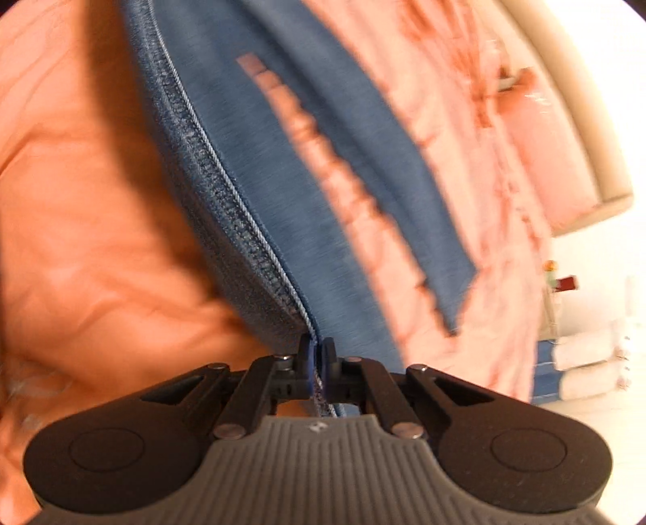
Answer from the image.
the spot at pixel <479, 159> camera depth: 616 millimeters
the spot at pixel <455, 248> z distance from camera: 442 millimeters
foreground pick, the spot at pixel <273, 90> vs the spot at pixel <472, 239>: the spot at pixel <273, 90>
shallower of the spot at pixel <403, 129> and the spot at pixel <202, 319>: the spot at pixel <202, 319>
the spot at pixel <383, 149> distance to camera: 374 millimeters
